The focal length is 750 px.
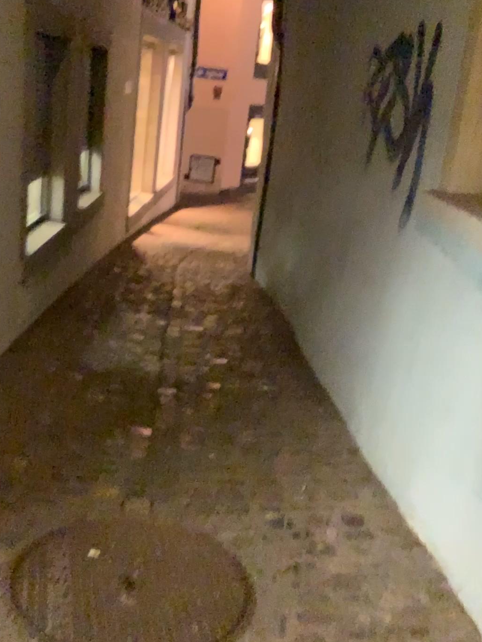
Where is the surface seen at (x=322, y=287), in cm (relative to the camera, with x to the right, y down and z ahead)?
(46, -19, 421)

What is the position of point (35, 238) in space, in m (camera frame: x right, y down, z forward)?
(-1.25, -0.50, 4.45)

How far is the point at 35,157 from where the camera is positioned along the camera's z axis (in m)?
4.40

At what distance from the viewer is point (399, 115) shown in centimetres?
310

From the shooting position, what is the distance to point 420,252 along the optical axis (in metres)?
2.75

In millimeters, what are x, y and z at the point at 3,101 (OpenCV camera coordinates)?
(-1097, -1013, 3369)

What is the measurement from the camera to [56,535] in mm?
2379

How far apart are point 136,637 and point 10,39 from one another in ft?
8.67

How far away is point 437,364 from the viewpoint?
252cm

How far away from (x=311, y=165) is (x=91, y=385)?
2.07 metres

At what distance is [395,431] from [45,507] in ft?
4.26

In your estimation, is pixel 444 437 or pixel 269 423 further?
pixel 269 423

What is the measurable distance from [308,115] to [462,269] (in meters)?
2.77

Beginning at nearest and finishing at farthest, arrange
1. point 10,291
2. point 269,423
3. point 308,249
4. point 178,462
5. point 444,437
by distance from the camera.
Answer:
point 444,437 < point 178,462 < point 269,423 < point 10,291 < point 308,249

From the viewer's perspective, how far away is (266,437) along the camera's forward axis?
3301 mm

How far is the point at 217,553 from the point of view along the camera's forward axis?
7.88 feet

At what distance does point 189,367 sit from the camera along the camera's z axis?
4099 mm

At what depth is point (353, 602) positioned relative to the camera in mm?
2204

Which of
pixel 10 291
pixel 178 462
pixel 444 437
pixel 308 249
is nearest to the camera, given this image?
pixel 444 437

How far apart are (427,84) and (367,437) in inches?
56.2

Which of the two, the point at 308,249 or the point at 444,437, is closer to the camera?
the point at 444,437

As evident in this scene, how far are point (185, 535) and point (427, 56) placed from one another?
1944mm
